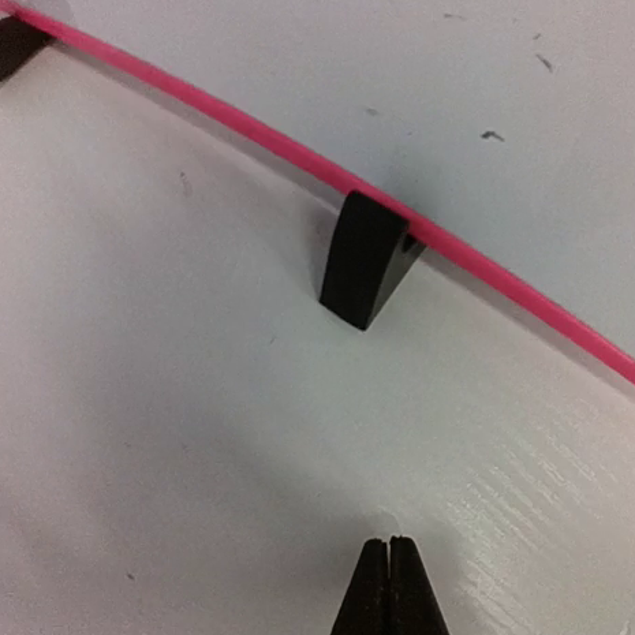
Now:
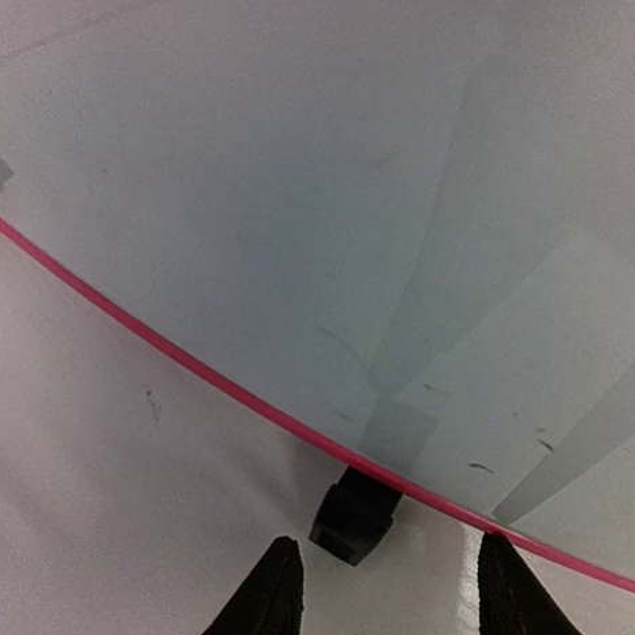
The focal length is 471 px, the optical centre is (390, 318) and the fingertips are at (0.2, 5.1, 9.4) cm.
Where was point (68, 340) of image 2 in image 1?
[114, 139]
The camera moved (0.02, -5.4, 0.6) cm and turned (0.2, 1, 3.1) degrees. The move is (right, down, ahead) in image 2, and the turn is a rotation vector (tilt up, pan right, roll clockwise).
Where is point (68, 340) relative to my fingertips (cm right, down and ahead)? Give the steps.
In image 1: (114, 139)
Lens distortion: too large to triangulate
Estimated depth: about 10.6 cm
Right of the camera: about -8.6 cm
Down from the camera: about 0.6 cm
Offset = (right, down, depth) - fingertips = (-8.6, 0.6, 10.6) - (0.2, 5.1, 9.4) = (-8.8, -4.5, 1.2) cm
Between the fingers? no
